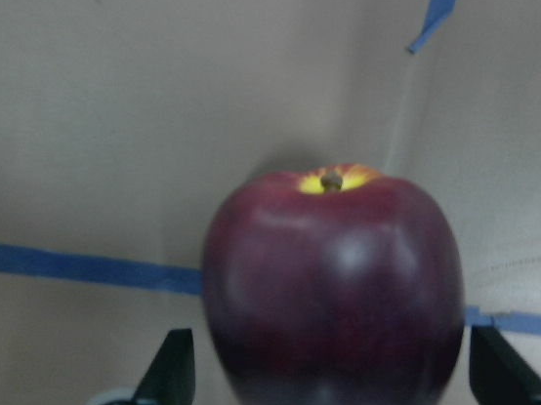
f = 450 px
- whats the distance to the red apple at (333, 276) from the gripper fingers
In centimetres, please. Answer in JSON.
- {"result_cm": 4.3}
